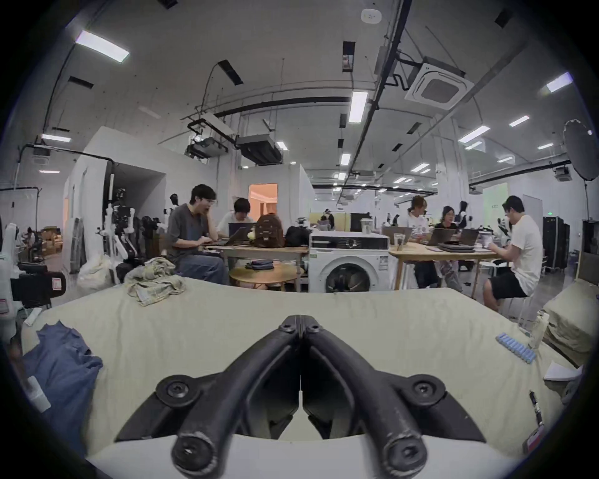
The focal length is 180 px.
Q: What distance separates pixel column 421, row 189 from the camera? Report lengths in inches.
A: 265.0 inches
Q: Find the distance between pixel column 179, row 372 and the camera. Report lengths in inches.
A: 11.1 inches
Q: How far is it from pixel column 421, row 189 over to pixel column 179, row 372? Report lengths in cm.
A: 915.4 centimetres
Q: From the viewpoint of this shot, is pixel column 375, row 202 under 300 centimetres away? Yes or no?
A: no
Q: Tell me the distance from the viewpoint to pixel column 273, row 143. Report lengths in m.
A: 5.131 metres
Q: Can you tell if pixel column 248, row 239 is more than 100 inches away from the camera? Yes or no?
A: no
